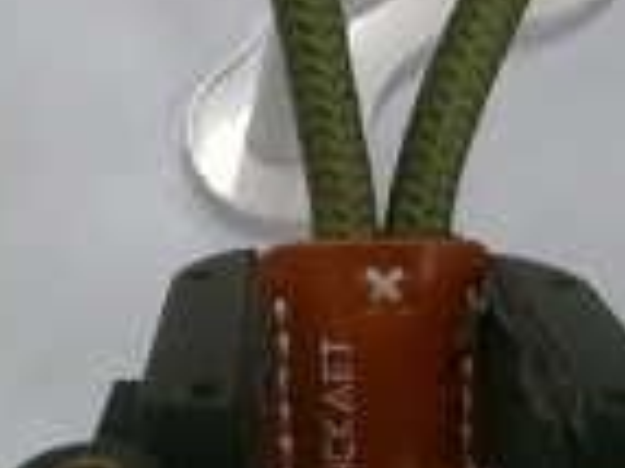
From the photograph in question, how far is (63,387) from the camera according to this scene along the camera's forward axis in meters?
0.28

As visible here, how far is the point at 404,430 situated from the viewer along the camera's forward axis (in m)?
0.09

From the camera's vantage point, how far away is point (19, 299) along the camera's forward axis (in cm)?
28.9

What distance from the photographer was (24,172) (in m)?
0.30

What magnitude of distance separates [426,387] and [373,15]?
25.7cm

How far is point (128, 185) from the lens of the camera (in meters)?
0.31

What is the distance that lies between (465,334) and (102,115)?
9.37 inches

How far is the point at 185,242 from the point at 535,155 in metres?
0.13

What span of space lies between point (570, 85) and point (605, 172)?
34mm

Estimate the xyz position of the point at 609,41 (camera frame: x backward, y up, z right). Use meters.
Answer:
(-0.356, 0.069, 0.108)

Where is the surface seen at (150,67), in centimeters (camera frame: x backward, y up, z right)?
(-32.1, 5.4, -5.3)

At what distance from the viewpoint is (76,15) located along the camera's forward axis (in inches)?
12.71

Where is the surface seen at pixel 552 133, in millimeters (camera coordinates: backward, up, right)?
(-340, 34, 85)

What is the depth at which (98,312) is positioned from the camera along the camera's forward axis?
0.957 ft

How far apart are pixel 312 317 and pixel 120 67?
9.58 inches

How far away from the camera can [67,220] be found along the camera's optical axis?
0.30 metres

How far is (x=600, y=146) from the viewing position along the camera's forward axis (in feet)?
1.12
